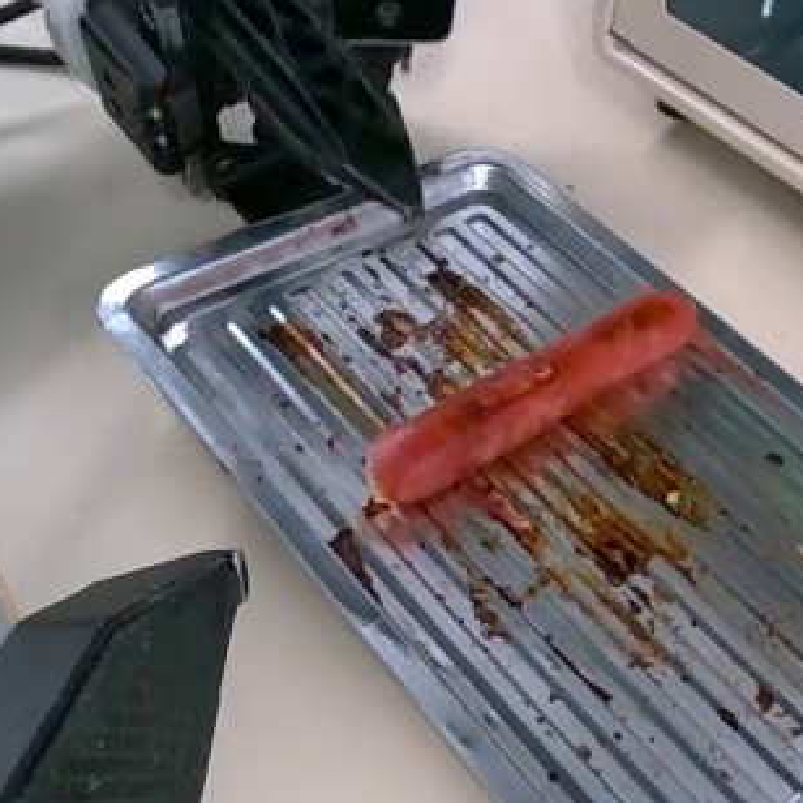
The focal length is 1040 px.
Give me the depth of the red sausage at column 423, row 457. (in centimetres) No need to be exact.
It's roughly 26 centimetres from the lens.
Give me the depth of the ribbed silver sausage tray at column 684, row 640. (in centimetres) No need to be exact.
It's roughly 26 centimetres from the lens.
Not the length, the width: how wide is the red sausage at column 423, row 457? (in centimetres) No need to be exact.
Somewhere near 2 centimetres.
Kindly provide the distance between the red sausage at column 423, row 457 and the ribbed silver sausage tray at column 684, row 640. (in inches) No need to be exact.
I'd say 3 inches.
